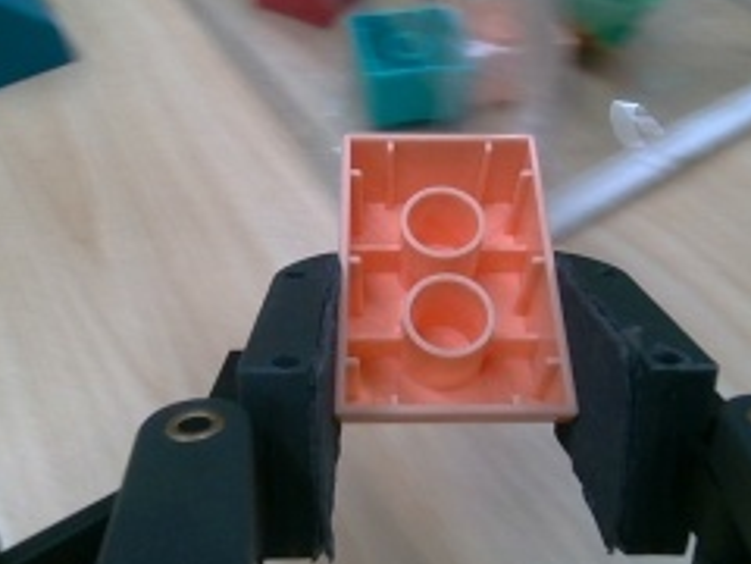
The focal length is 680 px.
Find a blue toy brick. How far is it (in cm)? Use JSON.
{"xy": [408, 42], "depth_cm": 21.0}
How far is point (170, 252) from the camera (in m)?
0.183
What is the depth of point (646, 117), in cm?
22.0
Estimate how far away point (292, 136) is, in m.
0.212
